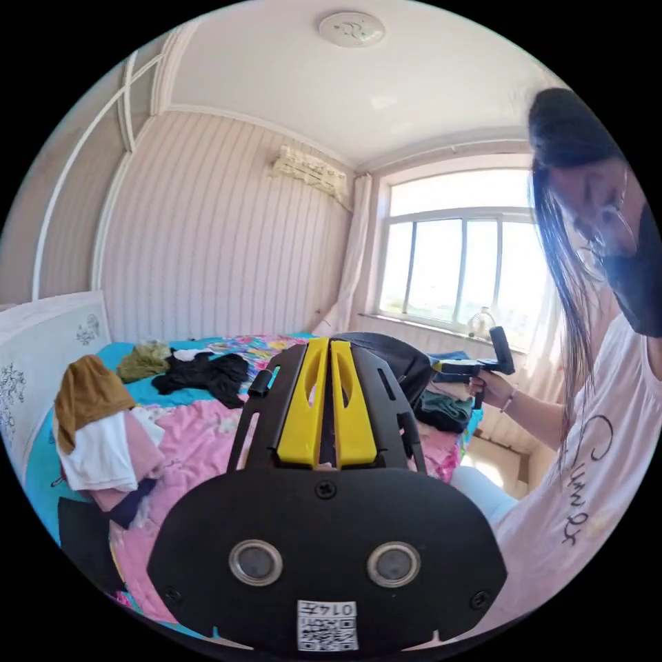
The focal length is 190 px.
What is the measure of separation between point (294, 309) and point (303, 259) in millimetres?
593

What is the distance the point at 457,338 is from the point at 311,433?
1.904 m

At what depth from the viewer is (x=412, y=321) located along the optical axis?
208.4cm

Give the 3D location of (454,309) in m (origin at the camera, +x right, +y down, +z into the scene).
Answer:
(1.229, -0.286, 1.743)

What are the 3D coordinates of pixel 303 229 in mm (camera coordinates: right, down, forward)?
(-351, -1266, 2046)

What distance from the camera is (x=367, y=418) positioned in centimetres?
7.3

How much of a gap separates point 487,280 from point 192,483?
237.4 cm

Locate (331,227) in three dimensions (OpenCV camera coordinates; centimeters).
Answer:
(-3.3, -141.7, 227.1)

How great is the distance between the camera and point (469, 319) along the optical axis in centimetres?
165.0

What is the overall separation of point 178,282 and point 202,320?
1.393 feet

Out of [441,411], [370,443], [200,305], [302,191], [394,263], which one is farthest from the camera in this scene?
[394,263]

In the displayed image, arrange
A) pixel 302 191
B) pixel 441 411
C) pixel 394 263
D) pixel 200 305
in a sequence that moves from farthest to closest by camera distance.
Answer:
pixel 394 263 > pixel 302 191 > pixel 200 305 > pixel 441 411

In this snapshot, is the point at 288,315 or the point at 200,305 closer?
the point at 200,305

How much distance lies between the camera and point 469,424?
826 mm

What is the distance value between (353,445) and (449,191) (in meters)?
2.665

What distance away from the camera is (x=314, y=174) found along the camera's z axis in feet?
5.736

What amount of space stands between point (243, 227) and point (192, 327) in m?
1.100

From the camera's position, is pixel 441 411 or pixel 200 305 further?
pixel 200 305

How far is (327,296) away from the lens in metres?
2.508

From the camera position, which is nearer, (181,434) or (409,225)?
(181,434)

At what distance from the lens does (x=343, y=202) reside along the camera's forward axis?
2232 mm

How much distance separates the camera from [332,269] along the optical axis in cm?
244.8

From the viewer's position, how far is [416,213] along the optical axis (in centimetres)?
197.0
